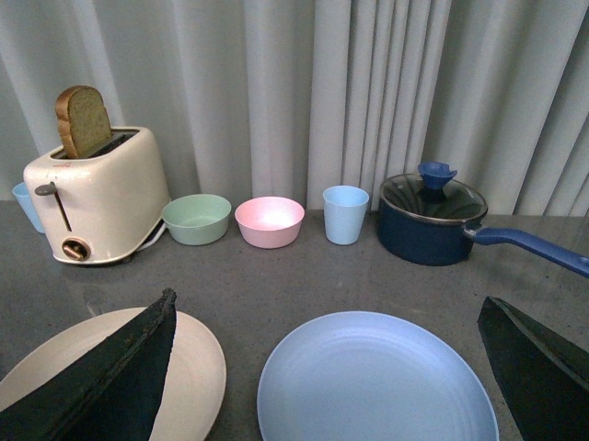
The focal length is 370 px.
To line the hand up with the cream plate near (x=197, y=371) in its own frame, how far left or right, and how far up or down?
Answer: The in-plane displacement from the gripper axis to the cream plate near (x=197, y=371) amounts to 11.2 cm to the left and 25.9 cm down.
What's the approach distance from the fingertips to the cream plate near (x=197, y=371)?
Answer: The cream plate near (x=197, y=371) is 18.1 cm ahead.
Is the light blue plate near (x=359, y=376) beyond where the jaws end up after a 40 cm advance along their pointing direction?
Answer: no
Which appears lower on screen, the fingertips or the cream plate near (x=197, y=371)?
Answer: The cream plate near (x=197, y=371) is lower in the image.
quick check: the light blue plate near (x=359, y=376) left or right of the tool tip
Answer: Right, no doubt.
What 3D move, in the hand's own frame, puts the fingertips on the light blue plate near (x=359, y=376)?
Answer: Shift 6.1 cm to the right, 27.1 cm down and 18.5 cm forward.
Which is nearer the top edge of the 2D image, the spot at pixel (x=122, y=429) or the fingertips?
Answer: The fingertips are nearer the top of the 2D image than the spot at pixel (x=122, y=429).
